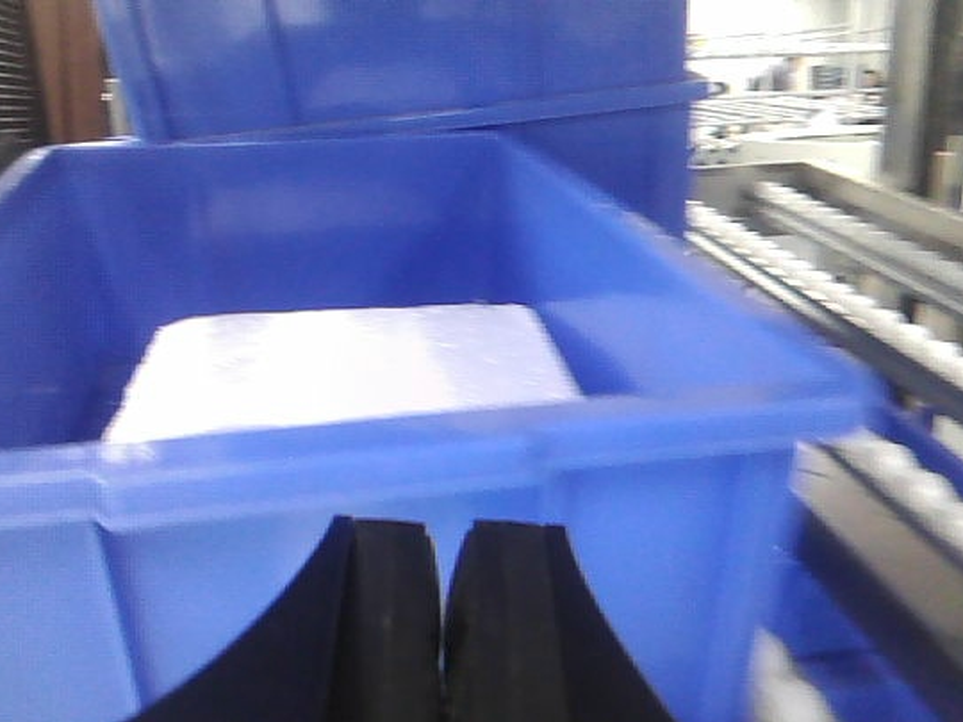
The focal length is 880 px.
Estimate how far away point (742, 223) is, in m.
1.186
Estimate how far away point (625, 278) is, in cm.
43.0
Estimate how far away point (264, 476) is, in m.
0.231
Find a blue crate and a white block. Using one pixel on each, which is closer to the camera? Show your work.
Blue crate: pixel (407, 464), depth ≈ 23.4 cm
White block: pixel (353, 366), depth ≈ 50.8 cm
Comparison: 23.4 < 50.8
Closer to the camera: blue crate
